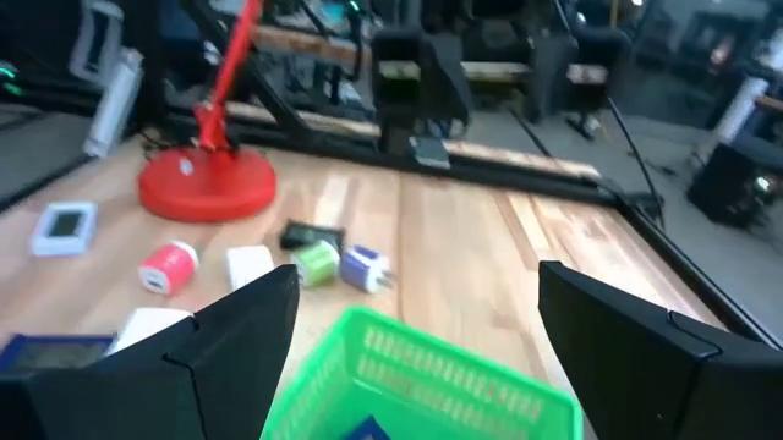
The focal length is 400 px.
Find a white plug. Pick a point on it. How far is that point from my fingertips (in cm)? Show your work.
Where the fingertips would meet: at (428, 284), depth ≈ 10.9 cm
White plug: at (248, 258), depth ≈ 34.0 cm
Ahead = object depth − fingertip depth = 34.0 − 10.9 = 23.1 cm
Right of the fingertips ≈ -13.1 cm
Down from the fingertips ≈ 1.8 cm
Straight-line distance = √(ahead² + right² + down²) = √(23.1² + (-13.1)² + 1.8²) = 26.6 cm
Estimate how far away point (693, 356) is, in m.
0.059
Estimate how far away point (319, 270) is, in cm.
35.1
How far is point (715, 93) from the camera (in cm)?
426.3
